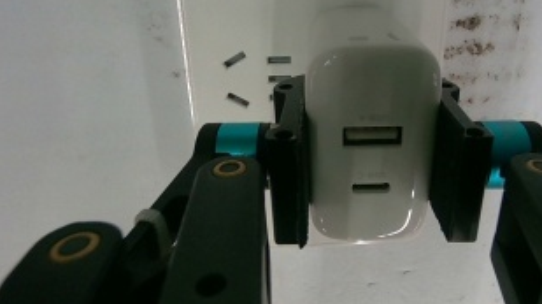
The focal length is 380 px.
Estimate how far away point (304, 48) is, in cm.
12.4
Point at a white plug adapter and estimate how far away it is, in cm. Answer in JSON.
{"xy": [374, 81], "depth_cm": 8.8}
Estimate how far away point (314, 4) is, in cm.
11.9
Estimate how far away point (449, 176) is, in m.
0.088
